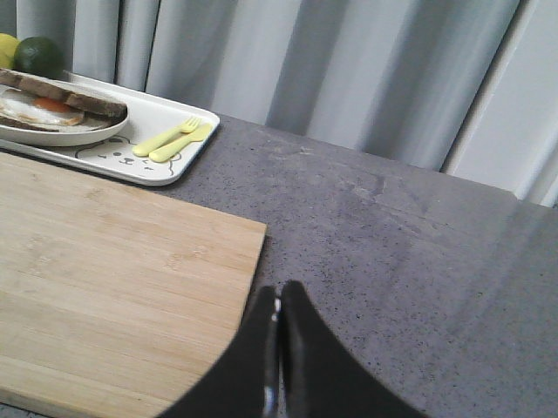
### Is the spot at pixel 146,375 at less than 60 cm from the camera?
yes

### From this vantage point, how far off is the spot at pixel 209,383 in centimeters?
7.0 cm

### Roughly how far is the spot at pixel 209,383 from the spot at pixel 268,266 in the actual scene in centimeters?
34.8 cm

### Is the spot at pixel 319,321 or is the spot at pixel 395,371 the farther one from the camera?
the spot at pixel 395,371

### How far is the spot at pixel 268,266 from where the picture was taken in centimeters?
41.6 cm

### How far does the camera sit from the spot at pixel 96,198 in centimeters?
41.9 cm

